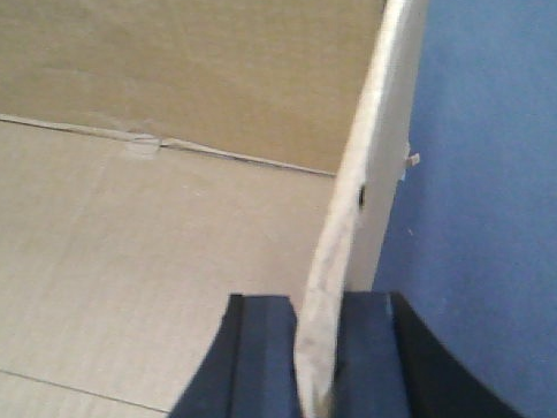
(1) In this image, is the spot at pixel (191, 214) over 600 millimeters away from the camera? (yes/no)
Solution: no
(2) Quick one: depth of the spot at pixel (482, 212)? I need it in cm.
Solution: approximately 45.8 centimeters
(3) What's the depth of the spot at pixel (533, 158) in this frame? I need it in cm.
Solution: approximately 49.0 centimeters
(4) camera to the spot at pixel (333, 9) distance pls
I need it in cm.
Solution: approximately 22.7 centimeters
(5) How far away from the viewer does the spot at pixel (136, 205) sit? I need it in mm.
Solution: approximately 346 millimeters
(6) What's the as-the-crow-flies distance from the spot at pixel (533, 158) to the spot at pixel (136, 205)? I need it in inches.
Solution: approximately 13.5 inches
